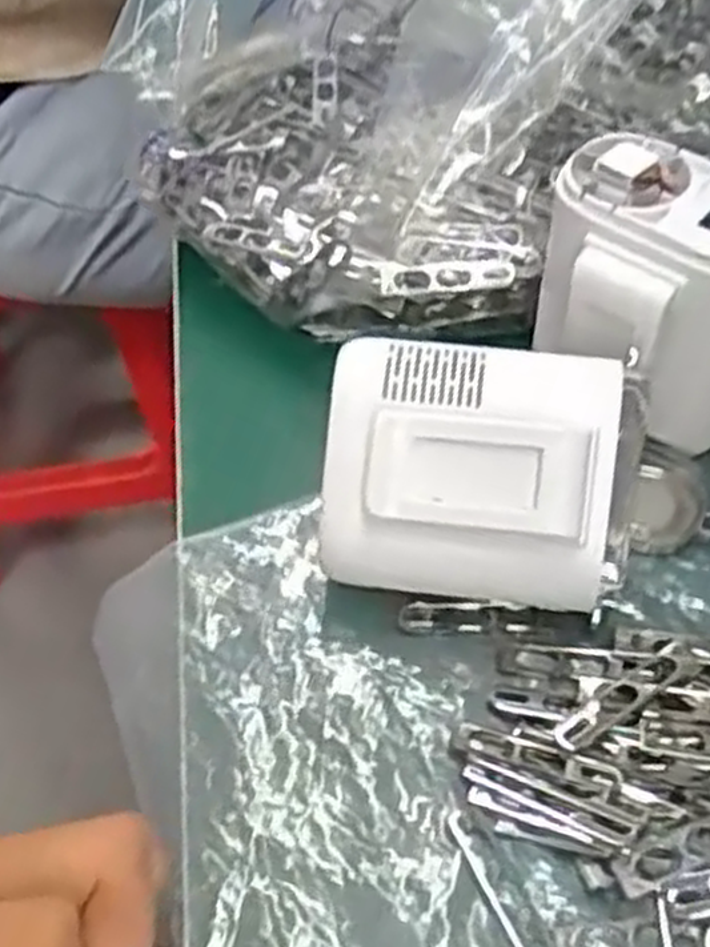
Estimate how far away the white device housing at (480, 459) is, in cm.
28.8
